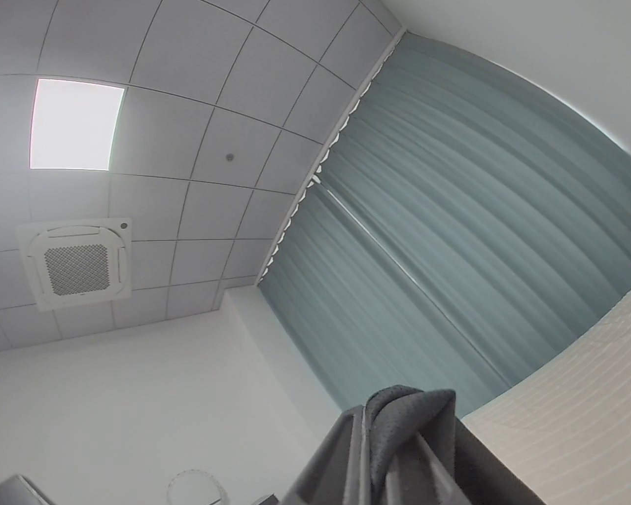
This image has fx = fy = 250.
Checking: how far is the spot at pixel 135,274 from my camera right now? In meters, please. ~2.22 metres
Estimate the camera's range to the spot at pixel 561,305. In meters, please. ~1.12 metres
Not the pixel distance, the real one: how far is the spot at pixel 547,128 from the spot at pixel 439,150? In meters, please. ~0.80 metres
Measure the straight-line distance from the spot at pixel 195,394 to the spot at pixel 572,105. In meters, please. ~3.97 metres
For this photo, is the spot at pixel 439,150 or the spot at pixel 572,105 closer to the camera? the spot at pixel 572,105
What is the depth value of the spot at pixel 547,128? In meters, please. ~1.16 metres
